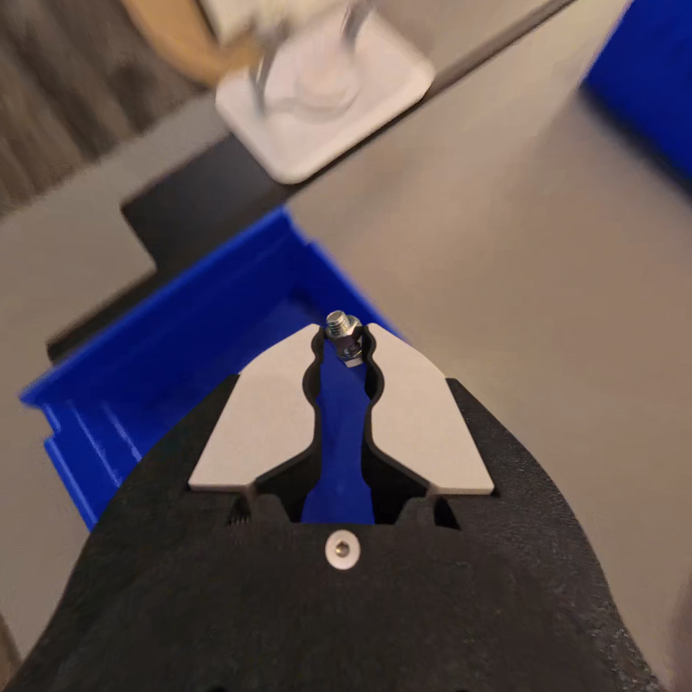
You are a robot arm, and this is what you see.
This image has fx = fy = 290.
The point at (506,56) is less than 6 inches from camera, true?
No.
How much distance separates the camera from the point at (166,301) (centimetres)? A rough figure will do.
Looks like 20 centimetres.
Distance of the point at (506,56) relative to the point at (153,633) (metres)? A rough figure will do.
It's about 0.55 metres.
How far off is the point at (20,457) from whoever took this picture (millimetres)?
Depth: 274 millimetres.
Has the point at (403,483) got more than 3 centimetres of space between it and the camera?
Yes.
